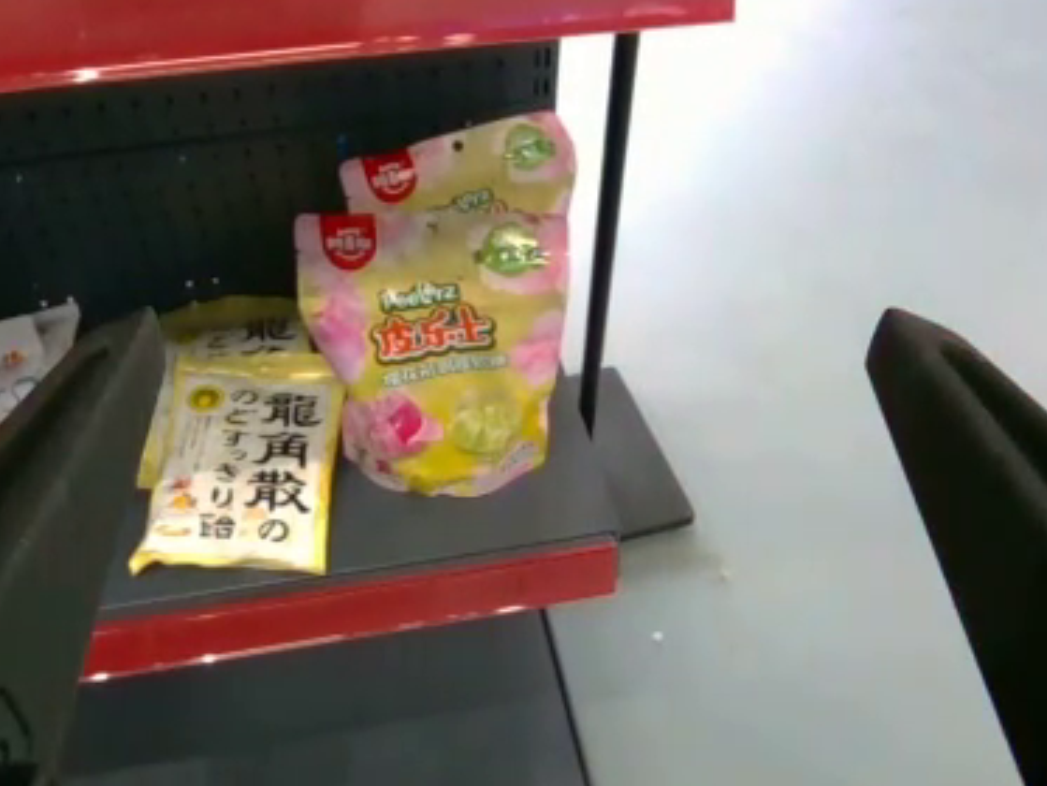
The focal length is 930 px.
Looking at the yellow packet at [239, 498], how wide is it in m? 0.119 m
